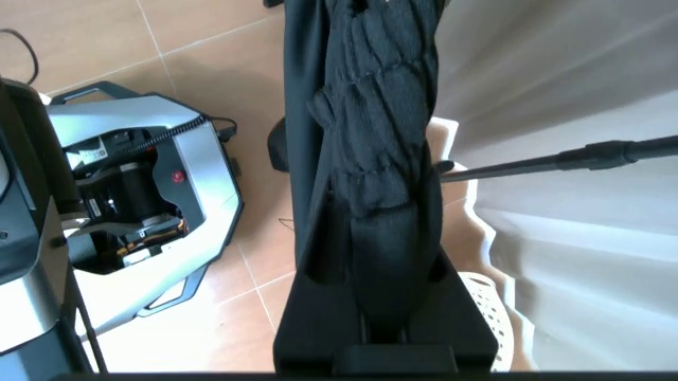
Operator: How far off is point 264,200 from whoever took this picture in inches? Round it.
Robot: 46 inches
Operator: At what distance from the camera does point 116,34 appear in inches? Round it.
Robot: 42 inches
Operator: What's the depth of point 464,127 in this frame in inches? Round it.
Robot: 46 inches
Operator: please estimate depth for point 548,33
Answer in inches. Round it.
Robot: 27 inches
